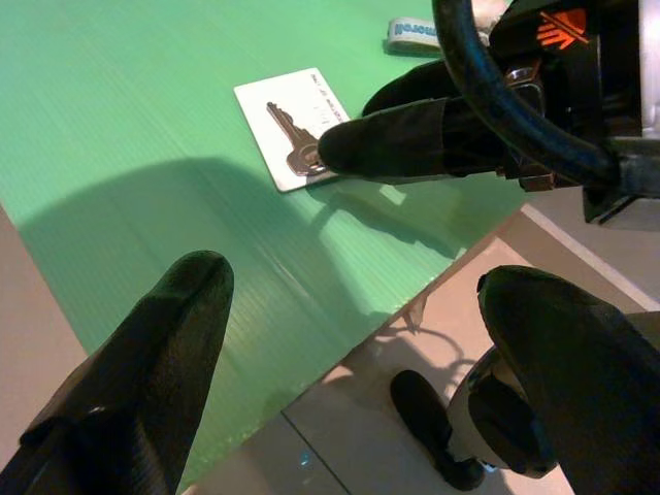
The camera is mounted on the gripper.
Q1. Give me the range from the camera to pixel <543, 144>.
1) 2.4in 2) 3.9in
A1. 1)

Q2. How long would a straight line from pixel <160, 117> to pixel <269, 383> be?
1) 3.4in 2) 5.8in
A2. 2)

Q3. What's the z-distance of the card at <293, 124> from the camera?
1) 8.4in 2) 23.0in 3) 13.9in
A3. 1)

